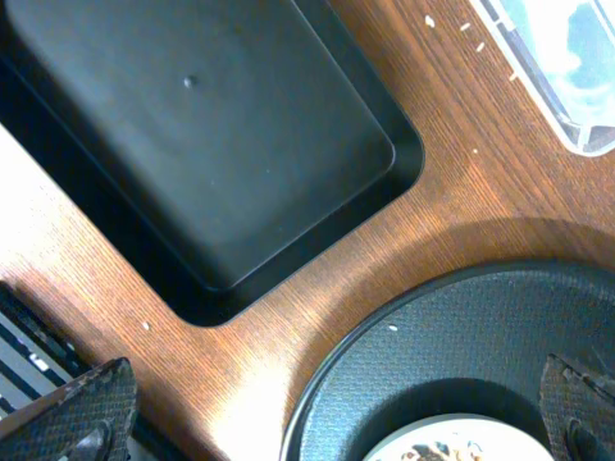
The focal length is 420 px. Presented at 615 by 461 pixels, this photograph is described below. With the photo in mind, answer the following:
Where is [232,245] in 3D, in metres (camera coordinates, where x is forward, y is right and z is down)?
(0.304, -0.053, 0.011)

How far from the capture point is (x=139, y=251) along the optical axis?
0.29 m

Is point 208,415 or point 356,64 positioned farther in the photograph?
point 208,415

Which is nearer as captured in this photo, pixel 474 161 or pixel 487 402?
pixel 474 161

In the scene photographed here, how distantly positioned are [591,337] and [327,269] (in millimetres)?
222

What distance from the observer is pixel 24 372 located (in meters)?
0.31

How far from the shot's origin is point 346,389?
326 millimetres

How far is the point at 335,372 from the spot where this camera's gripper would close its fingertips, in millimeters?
241

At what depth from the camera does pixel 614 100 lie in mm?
236

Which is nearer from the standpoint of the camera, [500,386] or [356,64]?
[356,64]

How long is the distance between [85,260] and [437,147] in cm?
26.3

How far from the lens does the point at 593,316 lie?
31.1 cm

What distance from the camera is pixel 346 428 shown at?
1.093 feet

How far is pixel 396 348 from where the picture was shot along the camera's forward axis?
1.043ft

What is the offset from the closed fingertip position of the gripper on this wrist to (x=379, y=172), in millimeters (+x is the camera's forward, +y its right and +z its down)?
(196, 44, -75)

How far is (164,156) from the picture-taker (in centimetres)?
29.2

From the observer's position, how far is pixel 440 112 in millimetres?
283

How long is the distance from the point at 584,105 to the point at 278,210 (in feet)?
0.74

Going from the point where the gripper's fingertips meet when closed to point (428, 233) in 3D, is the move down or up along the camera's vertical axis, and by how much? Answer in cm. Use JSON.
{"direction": "up", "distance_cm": 3.2}

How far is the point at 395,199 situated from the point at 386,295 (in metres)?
0.08

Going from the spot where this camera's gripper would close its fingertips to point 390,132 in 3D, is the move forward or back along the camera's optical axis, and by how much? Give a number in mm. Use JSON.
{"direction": "forward", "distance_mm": 188}

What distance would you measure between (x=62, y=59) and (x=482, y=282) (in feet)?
1.07

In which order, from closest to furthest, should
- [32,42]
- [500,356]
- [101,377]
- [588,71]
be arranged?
[101,377], [588,71], [32,42], [500,356]

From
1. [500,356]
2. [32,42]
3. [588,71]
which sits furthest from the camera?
[500,356]

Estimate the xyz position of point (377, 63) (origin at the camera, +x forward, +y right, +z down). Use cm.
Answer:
(27.8, 4.8, -11.3)

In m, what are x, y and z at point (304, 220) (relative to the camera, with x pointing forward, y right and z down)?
(0.299, -0.002, -0.007)

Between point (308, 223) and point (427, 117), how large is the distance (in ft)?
0.37
